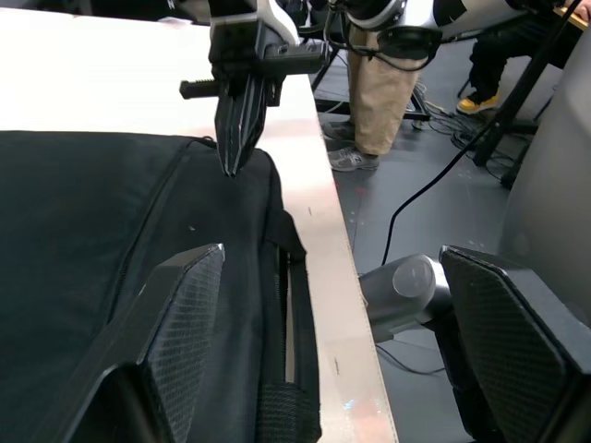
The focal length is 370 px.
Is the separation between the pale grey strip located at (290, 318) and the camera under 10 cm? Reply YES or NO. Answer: NO
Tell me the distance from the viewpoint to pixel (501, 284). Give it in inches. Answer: ~2.9 in
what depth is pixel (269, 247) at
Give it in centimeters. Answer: ~27.4 cm
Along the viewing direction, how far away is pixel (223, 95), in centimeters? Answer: ~27.0 cm
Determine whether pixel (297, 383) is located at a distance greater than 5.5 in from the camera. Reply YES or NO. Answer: YES
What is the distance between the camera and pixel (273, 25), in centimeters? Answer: ~25.7 cm
